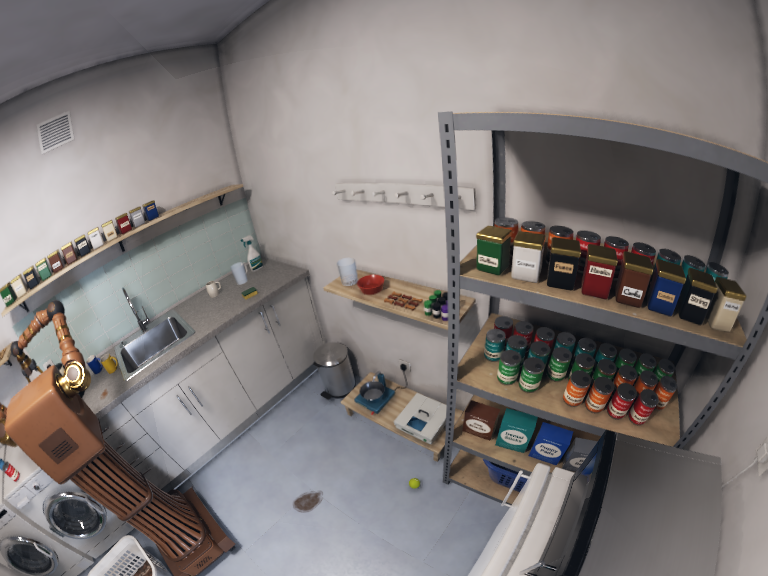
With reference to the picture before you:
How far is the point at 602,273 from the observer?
607mm

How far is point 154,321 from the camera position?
1715 mm

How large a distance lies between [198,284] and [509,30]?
2355 millimetres

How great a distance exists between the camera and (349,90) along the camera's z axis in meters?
1.210

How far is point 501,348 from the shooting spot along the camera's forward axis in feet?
3.456

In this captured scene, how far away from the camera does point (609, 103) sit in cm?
66.6

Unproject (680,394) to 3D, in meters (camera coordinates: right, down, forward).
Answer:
(1.321, 0.475, 0.860)

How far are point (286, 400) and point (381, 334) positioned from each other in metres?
0.994

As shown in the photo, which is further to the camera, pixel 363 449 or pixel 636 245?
pixel 363 449

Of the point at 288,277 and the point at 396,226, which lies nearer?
the point at 396,226

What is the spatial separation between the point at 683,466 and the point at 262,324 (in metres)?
2.128

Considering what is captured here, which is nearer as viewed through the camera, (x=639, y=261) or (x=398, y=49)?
(x=639, y=261)

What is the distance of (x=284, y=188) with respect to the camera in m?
1.826

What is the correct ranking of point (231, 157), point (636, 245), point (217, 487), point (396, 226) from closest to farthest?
point (636, 245) < point (396, 226) < point (217, 487) < point (231, 157)

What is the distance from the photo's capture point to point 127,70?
1.111m

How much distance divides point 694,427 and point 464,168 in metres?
1.222

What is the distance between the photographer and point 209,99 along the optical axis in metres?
1.668

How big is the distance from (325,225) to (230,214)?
90.5 cm

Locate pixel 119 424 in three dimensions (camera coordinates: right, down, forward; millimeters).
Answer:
(-1455, 751, 1134)

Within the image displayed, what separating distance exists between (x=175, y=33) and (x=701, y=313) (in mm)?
2659

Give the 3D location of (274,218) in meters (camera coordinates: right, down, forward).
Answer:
(-0.775, -0.492, 2.052)

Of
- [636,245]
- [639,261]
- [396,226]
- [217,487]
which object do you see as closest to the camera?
[639,261]

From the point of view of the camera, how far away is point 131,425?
3.929 ft
